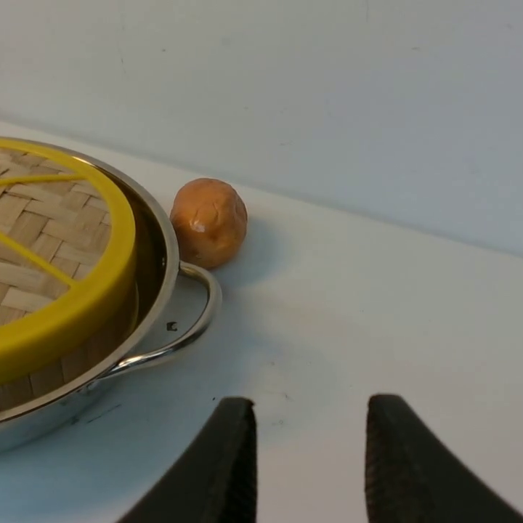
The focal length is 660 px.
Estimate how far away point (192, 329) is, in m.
0.374
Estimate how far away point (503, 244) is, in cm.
61.1
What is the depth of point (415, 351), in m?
0.499
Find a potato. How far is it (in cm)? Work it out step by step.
Pixel: (208, 211)
Edges: (199, 179), (222, 265)
Span in the image = √((222 - 199)² + (265 - 179)²) = 89 px
Actual span ≈ 7.1 cm
Distance = focal length · actual span / span in the image = 660 · 7.1 / 89 = 52.7 cm
